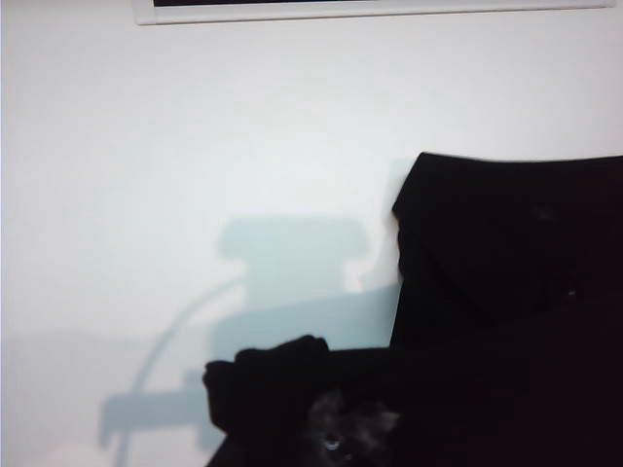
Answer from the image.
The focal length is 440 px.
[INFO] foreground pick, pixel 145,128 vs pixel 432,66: Pixel 145,128.
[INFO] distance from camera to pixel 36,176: 25.2 cm.
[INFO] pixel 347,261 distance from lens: 27.0 cm.
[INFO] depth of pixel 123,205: 25.6 cm.
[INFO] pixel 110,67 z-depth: 27.9 cm.
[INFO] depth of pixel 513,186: 27.8 cm.
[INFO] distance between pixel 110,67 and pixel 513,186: 26.3 cm.
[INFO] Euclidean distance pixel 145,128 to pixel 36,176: 6.6 cm.
